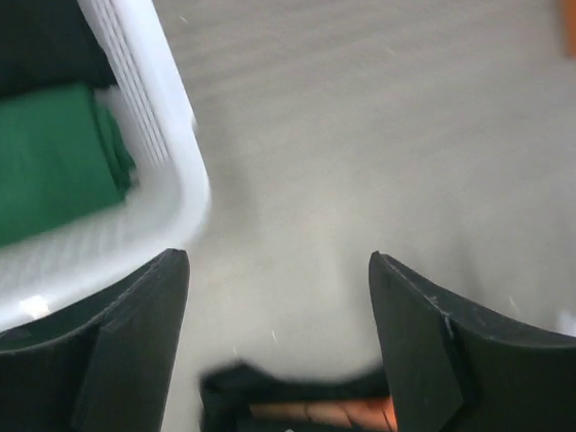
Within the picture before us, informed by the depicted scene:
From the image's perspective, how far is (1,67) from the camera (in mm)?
209

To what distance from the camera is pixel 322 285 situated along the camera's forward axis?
13.59 inches

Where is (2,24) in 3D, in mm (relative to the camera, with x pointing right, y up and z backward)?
(-150, 101, -208)

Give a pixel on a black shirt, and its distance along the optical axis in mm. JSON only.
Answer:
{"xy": [14, 23], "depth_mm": 210}

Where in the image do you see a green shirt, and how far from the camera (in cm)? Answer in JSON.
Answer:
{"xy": [30, 166], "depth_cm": 21.8}

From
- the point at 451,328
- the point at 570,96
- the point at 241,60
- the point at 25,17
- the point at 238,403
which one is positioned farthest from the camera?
the point at 570,96

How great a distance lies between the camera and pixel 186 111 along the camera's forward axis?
19.9 cm

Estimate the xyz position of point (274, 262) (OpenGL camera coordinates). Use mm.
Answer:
(-11, -38, -332)

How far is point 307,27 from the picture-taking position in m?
0.318

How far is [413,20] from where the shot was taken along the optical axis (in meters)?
0.341

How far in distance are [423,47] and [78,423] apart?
1.201 feet

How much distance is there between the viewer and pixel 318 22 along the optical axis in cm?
32.0

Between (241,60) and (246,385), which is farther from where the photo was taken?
(246,385)

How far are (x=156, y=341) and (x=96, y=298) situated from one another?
0.021 m

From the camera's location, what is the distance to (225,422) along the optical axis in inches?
13.10

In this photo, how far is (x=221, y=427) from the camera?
0.332m

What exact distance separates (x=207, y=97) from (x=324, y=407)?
276 millimetres

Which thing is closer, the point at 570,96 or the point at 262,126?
the point at 262,126

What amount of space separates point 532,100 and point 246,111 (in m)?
0.278
